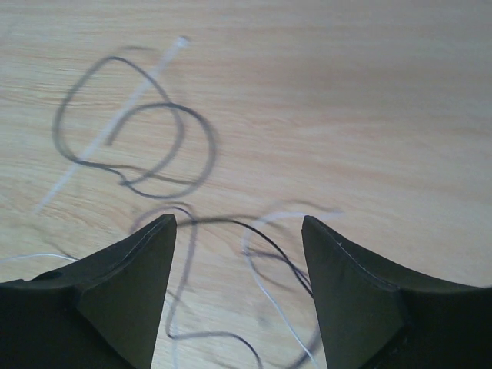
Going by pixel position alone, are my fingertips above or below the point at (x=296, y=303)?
Above.
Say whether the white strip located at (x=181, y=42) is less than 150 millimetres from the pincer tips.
No.
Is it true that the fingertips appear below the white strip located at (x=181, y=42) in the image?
Yes.
